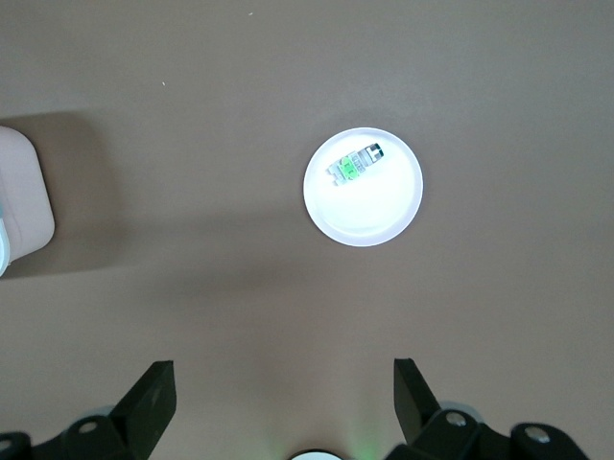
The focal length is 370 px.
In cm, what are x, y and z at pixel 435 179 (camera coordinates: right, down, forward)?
(19.9, -8.2, 58.6)

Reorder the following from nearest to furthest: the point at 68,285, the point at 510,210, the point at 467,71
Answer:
the point at 467,71 → the point at 510,210 → the point at 68,285

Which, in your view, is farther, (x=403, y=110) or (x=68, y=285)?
(x=68, y=285)

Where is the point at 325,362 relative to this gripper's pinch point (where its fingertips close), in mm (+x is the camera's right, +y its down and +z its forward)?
(40, 173, 493)

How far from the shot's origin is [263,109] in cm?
57.0

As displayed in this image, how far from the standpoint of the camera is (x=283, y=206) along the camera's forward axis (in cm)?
60.0

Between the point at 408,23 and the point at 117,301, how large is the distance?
2.128 feet

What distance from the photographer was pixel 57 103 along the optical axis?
22.59 inches

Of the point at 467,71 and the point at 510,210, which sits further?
the point at 510,210

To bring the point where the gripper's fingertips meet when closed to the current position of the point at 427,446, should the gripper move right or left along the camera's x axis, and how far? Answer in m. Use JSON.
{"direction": "right", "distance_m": 0.041}

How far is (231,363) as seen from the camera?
661mm

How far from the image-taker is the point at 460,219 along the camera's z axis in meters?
0.598

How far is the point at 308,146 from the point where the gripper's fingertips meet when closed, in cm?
45.9

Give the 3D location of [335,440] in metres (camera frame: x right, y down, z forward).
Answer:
(0.049, 0.392, 0.690)

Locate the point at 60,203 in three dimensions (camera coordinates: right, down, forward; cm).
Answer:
(-40.9, -4.6, 60.7)

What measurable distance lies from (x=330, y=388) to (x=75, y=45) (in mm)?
697

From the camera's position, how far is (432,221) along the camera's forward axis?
60.0 centimetres

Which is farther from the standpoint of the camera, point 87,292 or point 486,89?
point 87,292

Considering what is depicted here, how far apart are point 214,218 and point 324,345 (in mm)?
290

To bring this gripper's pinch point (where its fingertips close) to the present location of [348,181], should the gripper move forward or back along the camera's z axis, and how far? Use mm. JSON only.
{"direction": "forward", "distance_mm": 426}

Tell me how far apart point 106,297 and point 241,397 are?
0.978 feet

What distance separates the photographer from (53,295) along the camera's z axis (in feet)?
2.103

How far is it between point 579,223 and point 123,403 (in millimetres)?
693

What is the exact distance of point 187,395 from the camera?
2.220ft

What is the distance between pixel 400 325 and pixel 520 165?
324 millimetres

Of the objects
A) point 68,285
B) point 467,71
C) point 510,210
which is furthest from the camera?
point 68,285

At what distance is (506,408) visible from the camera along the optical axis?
0.669m
